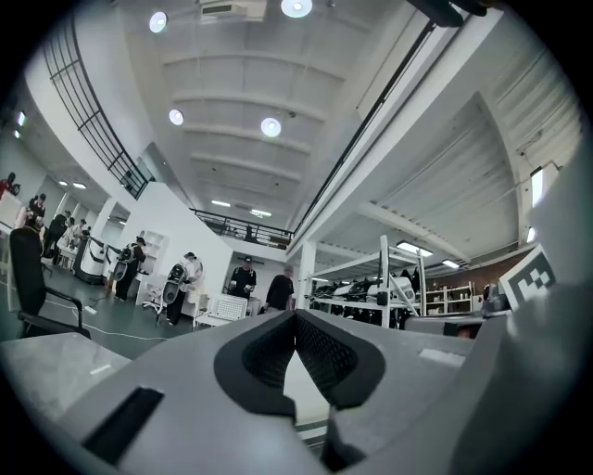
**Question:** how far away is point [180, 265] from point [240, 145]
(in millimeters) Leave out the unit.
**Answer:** 4588

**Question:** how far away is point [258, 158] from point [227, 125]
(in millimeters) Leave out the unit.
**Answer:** 1683

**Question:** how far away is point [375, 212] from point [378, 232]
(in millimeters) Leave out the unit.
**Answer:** 1021

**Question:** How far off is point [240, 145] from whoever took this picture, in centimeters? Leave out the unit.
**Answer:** 451.1

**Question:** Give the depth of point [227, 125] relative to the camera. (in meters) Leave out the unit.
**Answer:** 3.831

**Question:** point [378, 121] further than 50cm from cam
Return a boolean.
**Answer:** True

